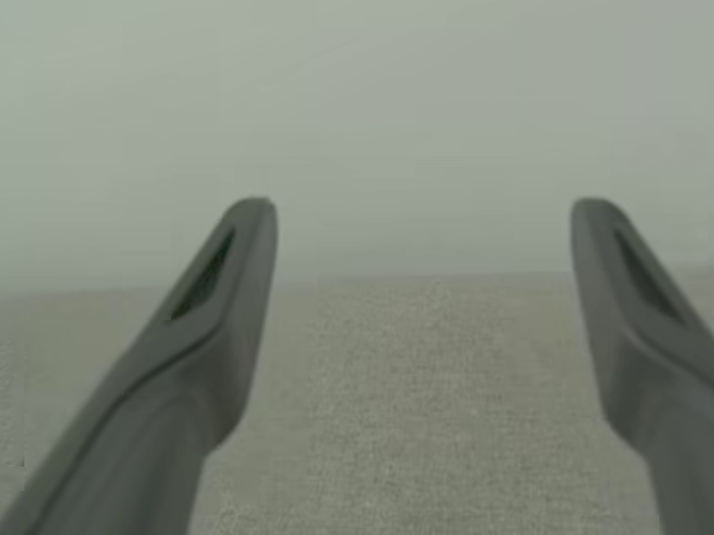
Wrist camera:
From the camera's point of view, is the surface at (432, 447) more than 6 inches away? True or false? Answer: True
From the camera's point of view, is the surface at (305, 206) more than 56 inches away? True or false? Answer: False
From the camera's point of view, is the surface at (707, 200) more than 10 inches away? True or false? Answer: True
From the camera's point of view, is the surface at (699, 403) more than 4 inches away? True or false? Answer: False
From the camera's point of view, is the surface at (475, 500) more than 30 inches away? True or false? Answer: False
